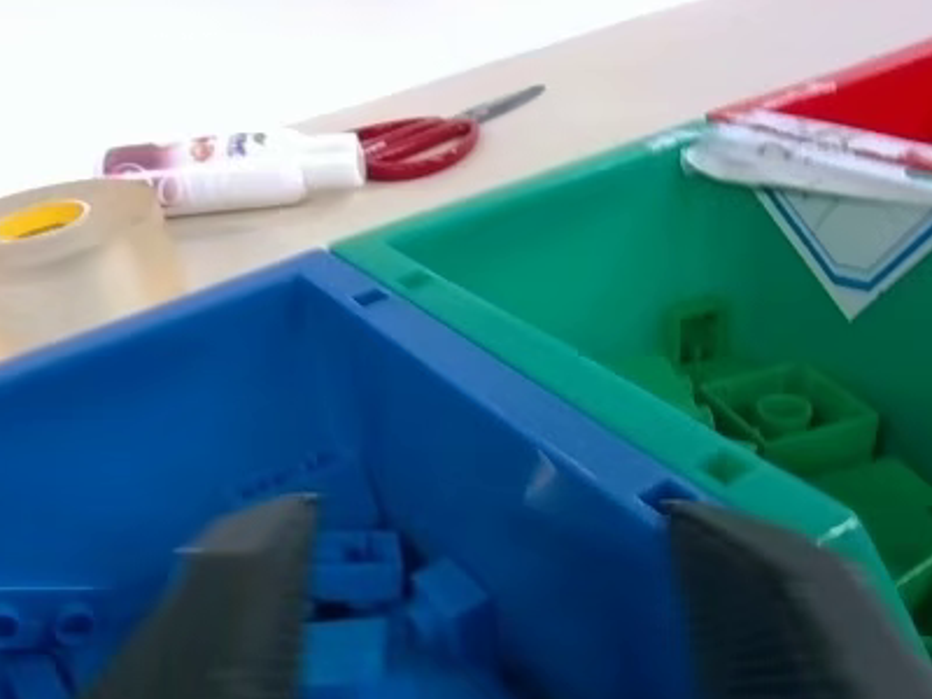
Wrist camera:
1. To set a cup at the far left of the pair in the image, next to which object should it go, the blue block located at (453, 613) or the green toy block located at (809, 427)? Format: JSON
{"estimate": "the blue block"}
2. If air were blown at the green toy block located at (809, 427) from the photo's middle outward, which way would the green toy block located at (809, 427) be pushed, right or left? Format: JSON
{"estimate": "right"}
